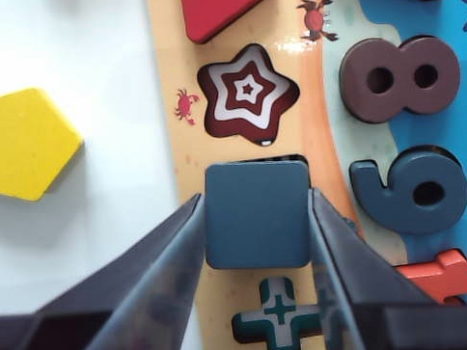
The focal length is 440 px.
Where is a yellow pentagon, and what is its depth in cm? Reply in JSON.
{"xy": [21, 142], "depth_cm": 13.2}
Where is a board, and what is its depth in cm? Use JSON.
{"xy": [307, 71], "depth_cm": 14.8}
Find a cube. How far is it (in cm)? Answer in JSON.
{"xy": [257, 215], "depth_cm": 13.1}
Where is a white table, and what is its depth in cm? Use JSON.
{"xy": [74, 40], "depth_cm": 14.4}
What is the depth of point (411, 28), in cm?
14.6
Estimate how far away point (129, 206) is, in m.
0.15
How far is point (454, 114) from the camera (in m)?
0.15
